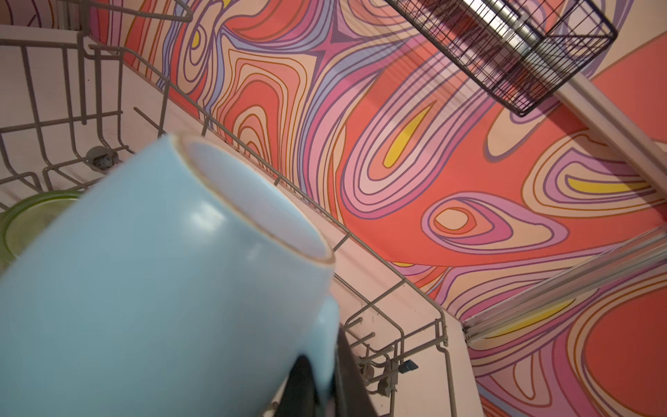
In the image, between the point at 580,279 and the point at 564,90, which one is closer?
the point at 564,90

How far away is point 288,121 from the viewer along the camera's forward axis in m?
0.53

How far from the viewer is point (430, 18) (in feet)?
1.29

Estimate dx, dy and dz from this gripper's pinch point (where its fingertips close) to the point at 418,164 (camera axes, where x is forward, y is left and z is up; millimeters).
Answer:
(407, -213, 137)

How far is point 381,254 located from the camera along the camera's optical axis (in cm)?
62.2

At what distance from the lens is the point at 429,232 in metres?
0.56

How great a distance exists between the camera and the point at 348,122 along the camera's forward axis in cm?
49.9

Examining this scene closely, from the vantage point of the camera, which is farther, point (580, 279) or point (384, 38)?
point (580, 279)

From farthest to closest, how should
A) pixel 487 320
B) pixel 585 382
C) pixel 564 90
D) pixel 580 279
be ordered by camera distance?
1. pixel 487 320
2. pixel 580 279
3. pixel 585 382
4. pixel 564 90

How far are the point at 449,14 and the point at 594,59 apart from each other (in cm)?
22.6

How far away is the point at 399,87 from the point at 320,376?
0.49 m

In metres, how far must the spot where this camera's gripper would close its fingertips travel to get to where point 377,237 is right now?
0.53

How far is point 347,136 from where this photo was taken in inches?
20.22

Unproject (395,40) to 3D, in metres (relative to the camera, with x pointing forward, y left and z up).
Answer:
(0.419, -0.137, 0.282)

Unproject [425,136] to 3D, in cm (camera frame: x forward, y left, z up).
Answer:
(47.5, -21.4, 13.7)

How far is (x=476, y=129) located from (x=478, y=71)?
95mm

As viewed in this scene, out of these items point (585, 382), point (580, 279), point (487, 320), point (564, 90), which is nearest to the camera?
point (564, 90)

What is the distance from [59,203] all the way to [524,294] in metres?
0.80

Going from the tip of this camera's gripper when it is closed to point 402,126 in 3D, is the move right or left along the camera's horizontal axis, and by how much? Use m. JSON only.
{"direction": "right", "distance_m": 0.170}

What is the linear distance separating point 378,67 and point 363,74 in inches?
1.16

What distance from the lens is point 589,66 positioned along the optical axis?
367 mm

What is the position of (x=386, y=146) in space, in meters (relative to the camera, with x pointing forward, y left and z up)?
(0.503, -0.143, 0.124)

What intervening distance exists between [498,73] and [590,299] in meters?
0.47

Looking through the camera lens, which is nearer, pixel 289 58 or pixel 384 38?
pixel 384 38

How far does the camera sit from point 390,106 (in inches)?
18.41

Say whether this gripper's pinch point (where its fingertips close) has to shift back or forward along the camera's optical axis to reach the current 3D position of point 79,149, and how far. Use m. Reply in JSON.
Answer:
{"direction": "forward", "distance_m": 0.249}

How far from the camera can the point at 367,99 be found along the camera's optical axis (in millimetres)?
473
